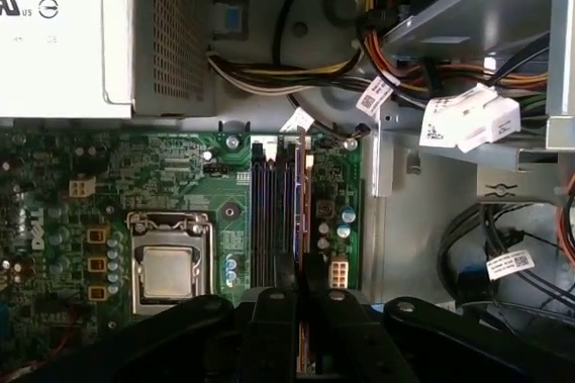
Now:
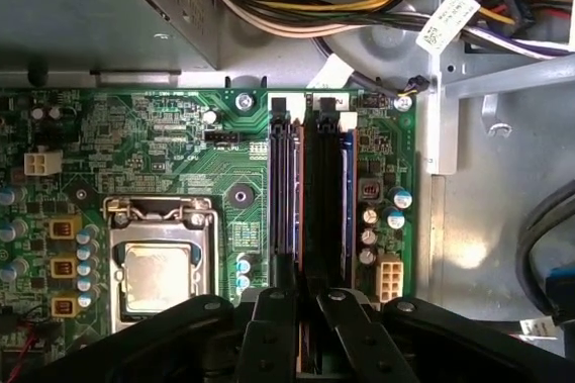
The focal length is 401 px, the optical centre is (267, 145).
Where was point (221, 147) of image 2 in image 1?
[215, 176]
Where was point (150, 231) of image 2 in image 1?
[162, 238]
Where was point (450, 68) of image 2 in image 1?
[387, 117]
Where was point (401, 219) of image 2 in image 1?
[347, 230]
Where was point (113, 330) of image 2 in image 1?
[133, 313]
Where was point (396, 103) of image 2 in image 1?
[346, 144]
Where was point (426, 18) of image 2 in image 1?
[366, 85]
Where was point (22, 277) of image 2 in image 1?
[65, 271]
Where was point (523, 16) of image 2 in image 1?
[434, 87]
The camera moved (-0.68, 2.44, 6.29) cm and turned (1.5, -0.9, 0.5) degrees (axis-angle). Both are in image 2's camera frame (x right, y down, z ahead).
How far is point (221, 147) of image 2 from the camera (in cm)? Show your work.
Match in image 1: (215, 176)
Lens distortion: small
Corrected for the turn = (215, 176) rotated by (-1.5, 0.9, -0.5) degrees = (222, 187)
Shift in y = 187 - 147 = 40 px
Pixels from centre = 187 - 145 = 42 px
Depth = (focal length * move down - pixels from centre * move ahead) / shift = (401 * 2.44 - 42 * 6.29) / 40 = (978.44 - 264.18) / 40 = 714.26 / 40 = 17.9 cm
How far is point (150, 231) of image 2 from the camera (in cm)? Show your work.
Match in image 1: (162, 238)
Lens distortion: small
Corrected for the turn = (162, 238) rotated by (-1.5, 0.9, -0.5) degrees = (169, 250)
Shift in x = 169 - 150 = 19 px
Pixels from centre = 169 - 267 = -98 px
Depth = (focal length * move right - pixels from centre * move ahead) / shift = (401 * (-0.68) - (-98) * 6.29) / 19 = (-272.68 - (-616.42)) / 19 = 343.74 / 19 = 18.1 cm
